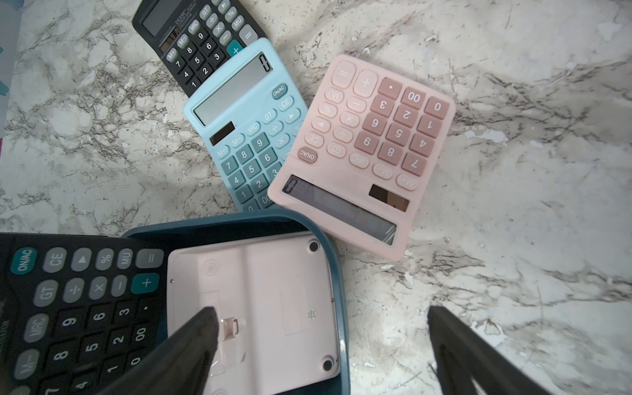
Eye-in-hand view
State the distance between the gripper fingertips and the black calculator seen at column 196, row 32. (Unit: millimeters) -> 313
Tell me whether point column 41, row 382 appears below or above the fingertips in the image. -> below
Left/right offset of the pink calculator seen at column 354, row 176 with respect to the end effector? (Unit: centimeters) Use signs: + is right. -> +3.0
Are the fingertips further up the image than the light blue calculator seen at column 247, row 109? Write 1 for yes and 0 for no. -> 0
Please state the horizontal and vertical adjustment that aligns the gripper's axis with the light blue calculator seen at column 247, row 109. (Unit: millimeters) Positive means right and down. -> -73, -62
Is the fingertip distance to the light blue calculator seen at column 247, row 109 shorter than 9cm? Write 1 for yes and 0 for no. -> 0
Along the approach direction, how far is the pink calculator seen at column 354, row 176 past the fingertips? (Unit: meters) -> 0.113
